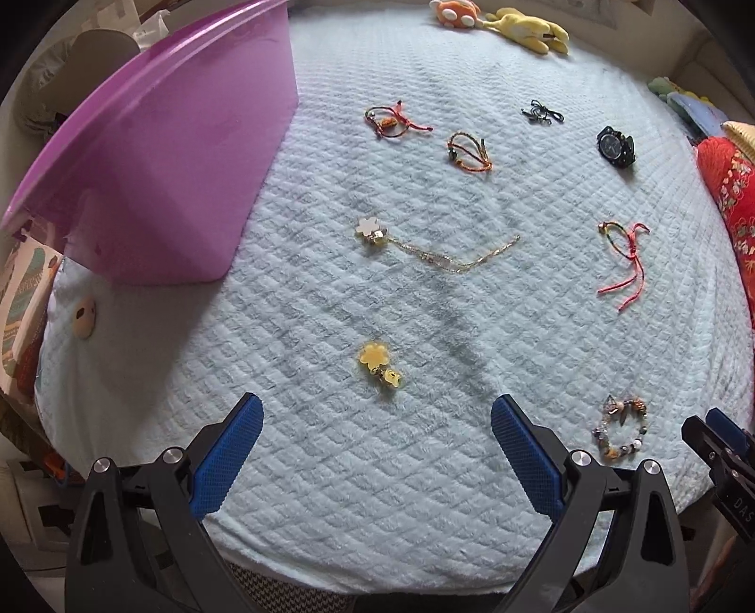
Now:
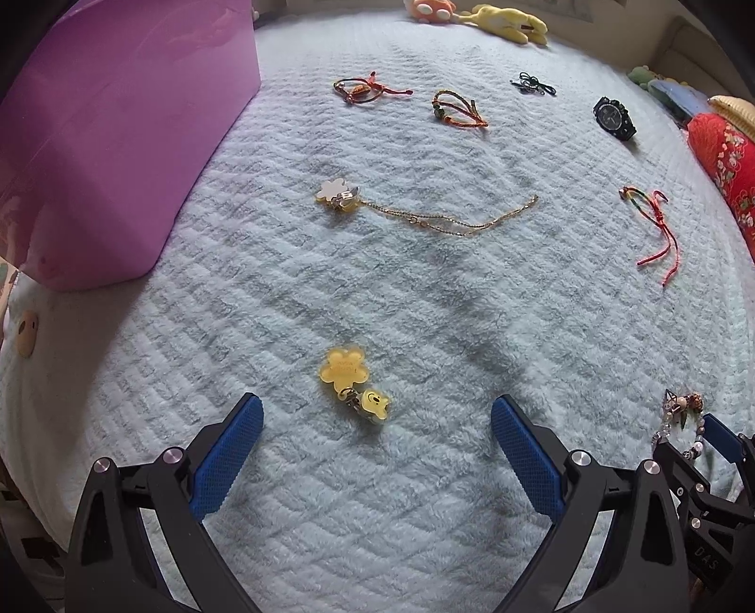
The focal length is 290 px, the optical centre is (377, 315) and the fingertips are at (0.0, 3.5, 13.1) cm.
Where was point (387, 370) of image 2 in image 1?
[400, 358]
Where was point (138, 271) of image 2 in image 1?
[213, 275]
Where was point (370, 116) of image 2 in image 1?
[396, 153]
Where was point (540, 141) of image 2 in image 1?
[535, 180]
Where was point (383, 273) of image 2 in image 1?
[401, 294]
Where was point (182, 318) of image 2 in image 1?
[258, 315]
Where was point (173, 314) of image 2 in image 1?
[250, 312]
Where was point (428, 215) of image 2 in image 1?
[434, 254]
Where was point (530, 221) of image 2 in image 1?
[509, 257]
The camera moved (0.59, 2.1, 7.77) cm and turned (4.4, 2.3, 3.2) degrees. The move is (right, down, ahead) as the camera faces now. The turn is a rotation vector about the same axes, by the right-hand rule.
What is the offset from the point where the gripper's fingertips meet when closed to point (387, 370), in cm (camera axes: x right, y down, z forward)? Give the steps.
Same point in image 1: (400, 358)
Lens distortion: too large to triangulate
Estimated depth ≈ 12.2 cm
Right of the camera = (x - centre x) · depth / focal length = (387 - 377) · 12.2 / 290 = 0.4 cm
Down from the camera = (y - centre y) · depth / focal length = (370 - 315) · 12.2 / 290 = 2.3 cm
Offset = (right, down, depth) - fingertips = (0.4, 2.3, 12.2) - (0.0, 3.5, 13.1) = (0.4, -1.2, -0.9) cm
Between the fingers? maybe
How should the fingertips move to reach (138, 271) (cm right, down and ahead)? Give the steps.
Same point in image 1: (213, 275)
Lens distortion: too large to triangulate
Estimated depth ≈ 14.0 cm
Right of the camera ≈ -15.7 cm
Down from the camera ≈ -2.9 cm
Offset = (right, down, depth) - fingertips = (-15.7, -2.9, 14.0) - (0.0, 3.5, 13.1) = (-15.7, -6.4, 0.9) cm
Between the fingers? no
